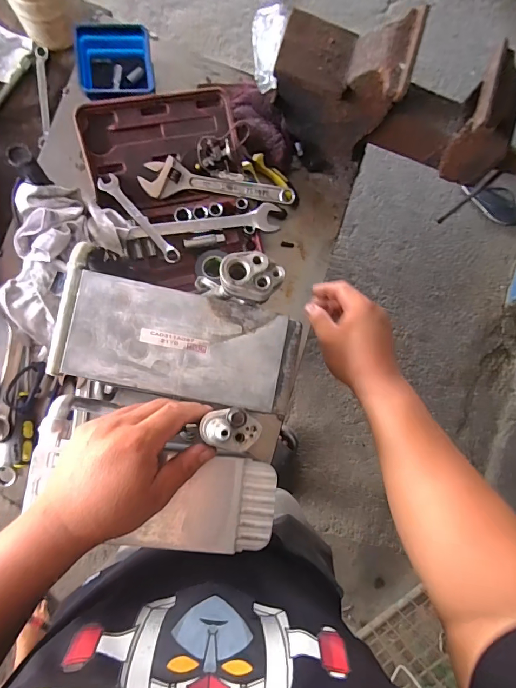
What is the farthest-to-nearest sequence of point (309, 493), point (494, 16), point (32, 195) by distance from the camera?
point (494, 16)
point (309, 493)
point (32, 195)

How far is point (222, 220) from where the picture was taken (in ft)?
2.054

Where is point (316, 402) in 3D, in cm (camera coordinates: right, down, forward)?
(21.8, 22.5, 141.9)

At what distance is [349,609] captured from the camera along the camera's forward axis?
1296mm

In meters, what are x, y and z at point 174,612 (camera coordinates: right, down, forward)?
(-0.065, 0.210, 0.277)

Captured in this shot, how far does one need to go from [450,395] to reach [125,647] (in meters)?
1.477

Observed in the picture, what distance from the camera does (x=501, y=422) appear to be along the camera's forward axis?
147.4 centimetres

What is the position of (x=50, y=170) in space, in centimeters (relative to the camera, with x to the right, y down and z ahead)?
(-32.9, -26.9, 64.6)

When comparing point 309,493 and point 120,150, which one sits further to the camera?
point 309,493

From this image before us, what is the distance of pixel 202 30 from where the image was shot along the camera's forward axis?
5.236 ft

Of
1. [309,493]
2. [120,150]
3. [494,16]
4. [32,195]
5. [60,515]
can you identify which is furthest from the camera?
[494,16]

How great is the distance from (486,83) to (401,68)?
122 mm

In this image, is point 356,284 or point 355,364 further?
point 356,284

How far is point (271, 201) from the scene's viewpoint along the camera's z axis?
657mm

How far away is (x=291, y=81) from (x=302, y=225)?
19.6 centimetres

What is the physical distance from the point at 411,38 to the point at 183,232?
1.284 feet

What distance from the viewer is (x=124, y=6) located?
5.093 feet

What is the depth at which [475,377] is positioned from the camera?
4.871ft

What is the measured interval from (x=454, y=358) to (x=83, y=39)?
1413 millimetres

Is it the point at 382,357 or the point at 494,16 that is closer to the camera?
the point at 382,357

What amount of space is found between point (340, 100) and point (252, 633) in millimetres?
665

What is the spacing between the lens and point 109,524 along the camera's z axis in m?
0.289

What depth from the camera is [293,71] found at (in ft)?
1.891
